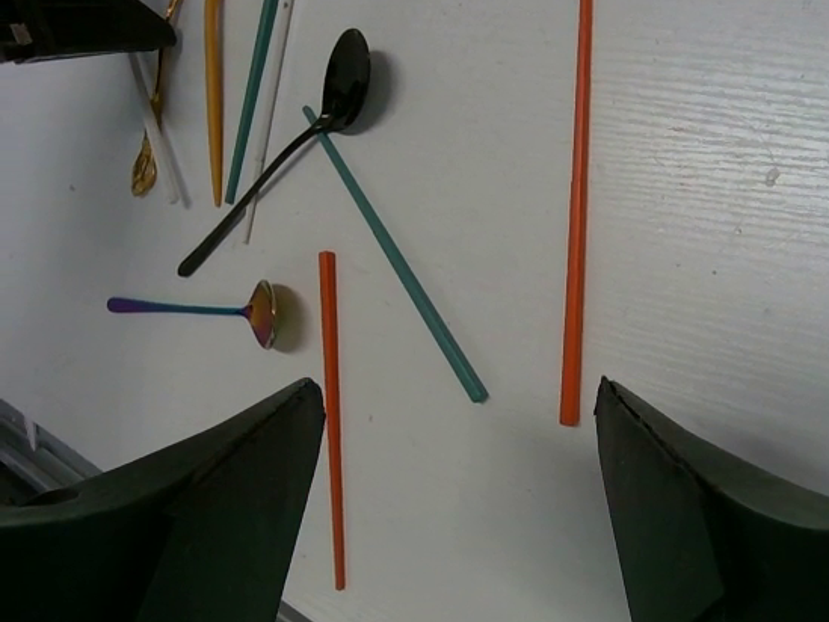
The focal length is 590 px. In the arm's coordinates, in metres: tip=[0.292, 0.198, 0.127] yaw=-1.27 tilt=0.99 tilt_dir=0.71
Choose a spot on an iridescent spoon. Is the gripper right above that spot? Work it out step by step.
Iridescent spoon: at (260, 311)
Spot straight below the gripper: (608, 364)
Gap right in the image: about -0.200 m
Gap up in the image: about 0.021 m
Image right, in the arm's axes = (cos(yaw), sin(yaw)) = (cos(-1.27), sin(-1.27)) = (0.296, -0.955)
Image up, in the arm's axes = (-sin(yaw), cos(yaw)) = (0.955, 0.296)
Move = gap right * image right + gap up * image up = -0.200 * (0.296, -0.955) + 0.021 * (0.955, 0.296) = (-0.039, 0.197) m
New position = tip + move = (0.292, 0.198) + (-0.039, 0.197) = (0.253, 0.395) m
Length of the move = sqrt((-0.039)^2 + 0.197^2) = 0.201 m
Lined up (within 0.02 m)? 0.201 >= 0.02, so no
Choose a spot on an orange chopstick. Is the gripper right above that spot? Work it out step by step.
Orange chopstick: at (582, 103)
Spot straight below the gripper: (608, 364)
Gap right in the image: about -0.011 m
Gap up in the image: about 0.109 m
Image right, in the arm's axes = (cos(yaw), sin(yaw)) = (cos(-1.27), sin(-1.27)) = (0.296, -0.955)
Image up, in the arm's axes = (-sin(yaw), cos(yaw)) = (0.955, 0.296)
Move = gap right * image right + gap up * image up = -0.011 * (0.296, -0.955) + 0.109 * (0.955, 0.296) = (0.101, 0.043) m
New position = tip + move = (0.292, 0.198) + (0.101, 0.043) = (0.393, 0.241) m
Length of the move = sqrt(0.101^2 + 0.043^2) = 0.110 m
Lined up (within 0.02 m)? 0.110 >= 0.02, so no
